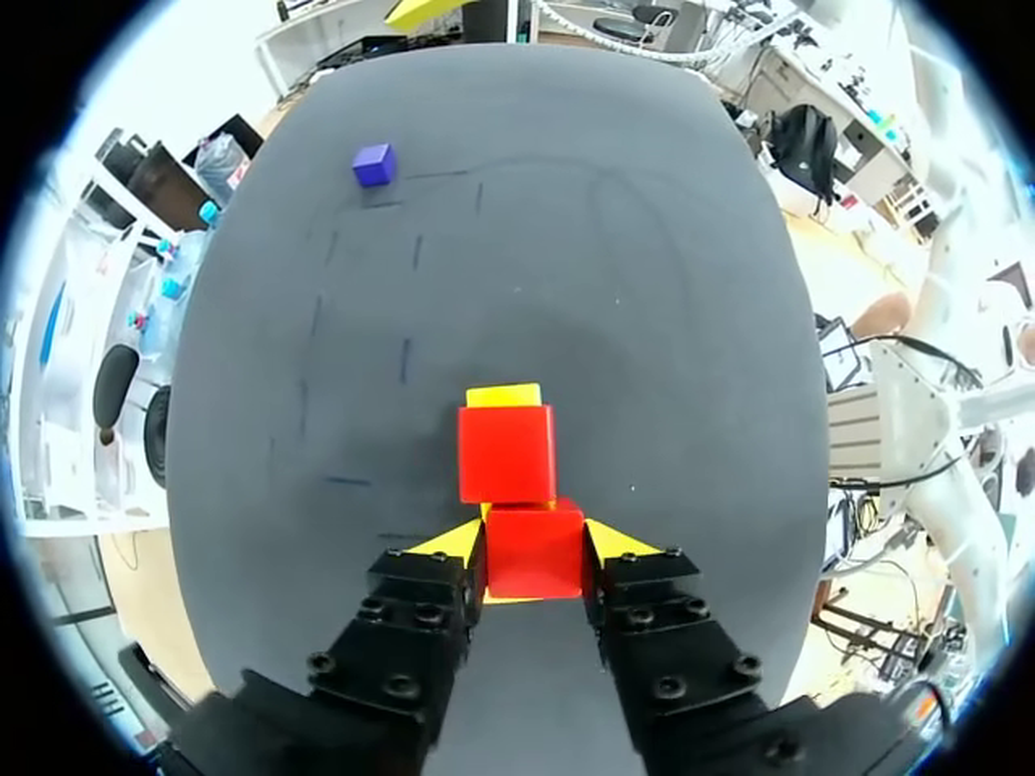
Prompt: Does the red cube located at (505, 443) or the small purple cube located at (375, 160) sit farther from the camera?
Response: The small purple cube

Prompt: Is the red cube located at (505, 443) small enough across to fit a 1.6 cm opening?
Response: No

Prompt: Estimate the distance that separates the red cube located at (505, 443) and the small purple cube located at (375, 160). Roughly is fine.
Response: 28 cm

